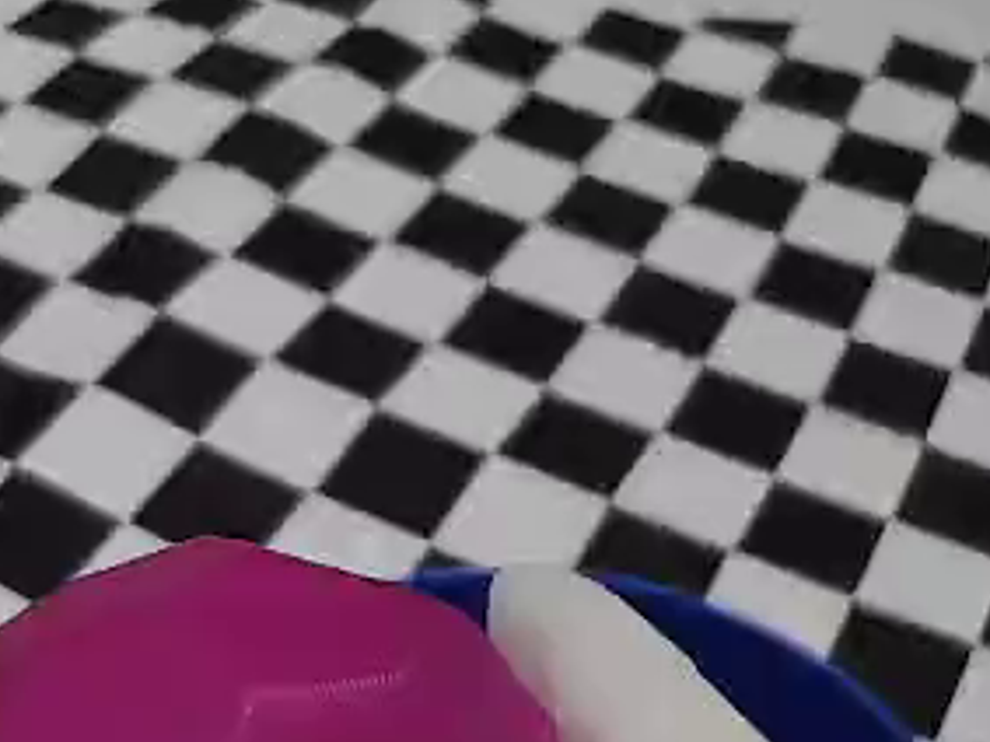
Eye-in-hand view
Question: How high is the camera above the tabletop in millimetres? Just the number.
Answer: 203

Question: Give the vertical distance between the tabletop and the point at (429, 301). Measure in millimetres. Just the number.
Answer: 0

